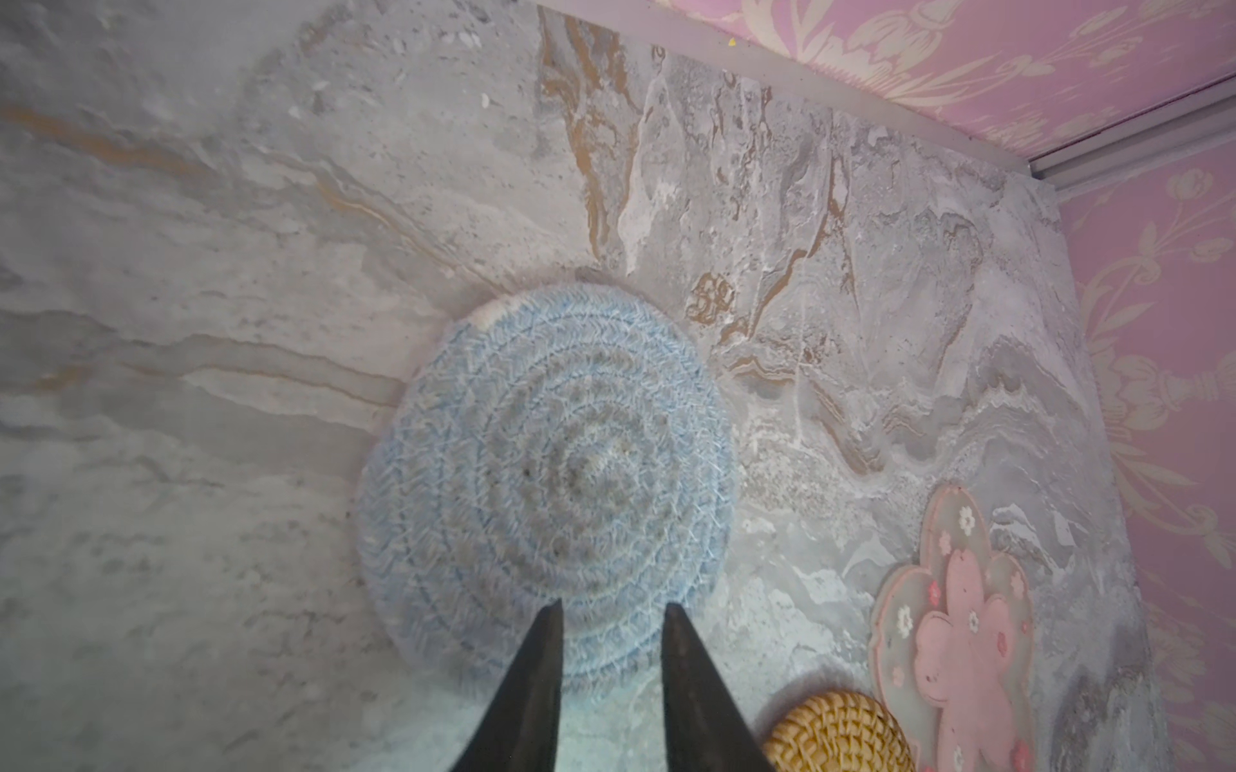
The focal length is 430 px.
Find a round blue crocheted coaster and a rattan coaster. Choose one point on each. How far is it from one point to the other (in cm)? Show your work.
Round blue crocheted coaster: at (547, 478), depth: about 11.2 cm
Rattan coaster: at (839, 733), depth: about 15.4 cm
Difference across the image: about 13.6 cm
Depth difference = 15.4 - 11.2 = 4.2 cm
Total distance = sqrt(difference across the image^2 + depth difference^2) = sqrt(13.6^2 + 4.2^2) = 14.2 cm
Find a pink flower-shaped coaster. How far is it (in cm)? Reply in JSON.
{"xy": [950, 623], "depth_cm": 20.6}
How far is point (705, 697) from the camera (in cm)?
6.6
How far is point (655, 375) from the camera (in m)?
0.133
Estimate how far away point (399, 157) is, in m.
0.109
